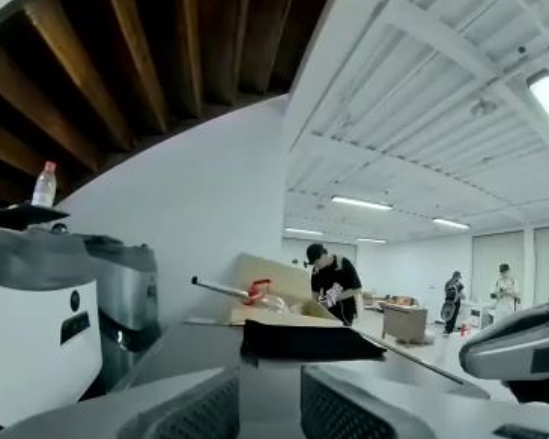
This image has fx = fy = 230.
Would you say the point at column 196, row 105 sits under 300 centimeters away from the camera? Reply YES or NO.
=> YES
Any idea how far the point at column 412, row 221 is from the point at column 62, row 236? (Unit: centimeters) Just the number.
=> 551.6
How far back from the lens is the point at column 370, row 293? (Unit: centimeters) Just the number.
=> 518.4
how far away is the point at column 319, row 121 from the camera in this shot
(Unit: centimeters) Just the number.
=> 224.7
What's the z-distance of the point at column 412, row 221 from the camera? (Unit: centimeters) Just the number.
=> 463.6
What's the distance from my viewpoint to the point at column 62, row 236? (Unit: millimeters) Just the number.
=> 418
